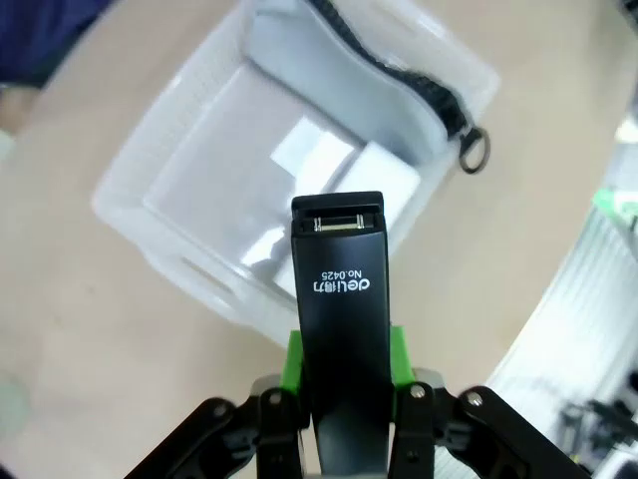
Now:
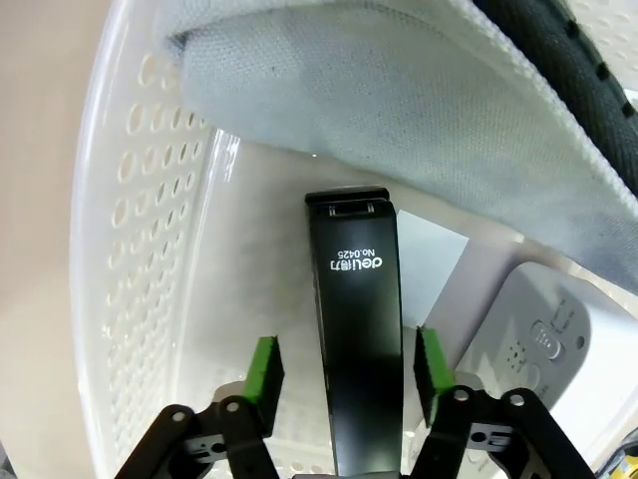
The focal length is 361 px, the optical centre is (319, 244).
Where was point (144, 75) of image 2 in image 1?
[241, 21]
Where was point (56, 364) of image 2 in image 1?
[85, 164]
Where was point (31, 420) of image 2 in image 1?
[23, 216]
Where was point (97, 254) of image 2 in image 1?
[201, 58]
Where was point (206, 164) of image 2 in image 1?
[233, 76]
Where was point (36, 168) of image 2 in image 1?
[148, 56]
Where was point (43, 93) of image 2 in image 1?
[169, 27]
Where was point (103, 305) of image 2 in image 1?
[189, 78]
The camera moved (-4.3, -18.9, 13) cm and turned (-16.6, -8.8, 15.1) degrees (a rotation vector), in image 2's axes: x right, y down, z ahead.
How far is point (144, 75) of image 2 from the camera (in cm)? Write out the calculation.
In image 1: (241, 21)
Lens distortion: too large to triangulate
Depth by eye ≈ 7.0 cm
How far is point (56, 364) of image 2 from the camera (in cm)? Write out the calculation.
In image 1: (85, 164)
Lens distortion: too large to triangulate
Depth by eye ≈ 18.1 cm
